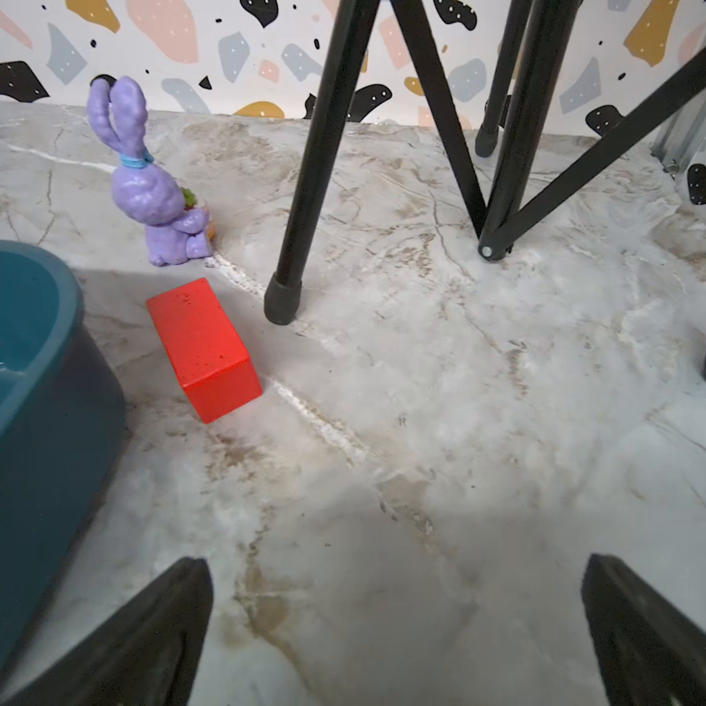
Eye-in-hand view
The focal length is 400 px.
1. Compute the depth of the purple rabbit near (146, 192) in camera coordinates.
0.207 metres.
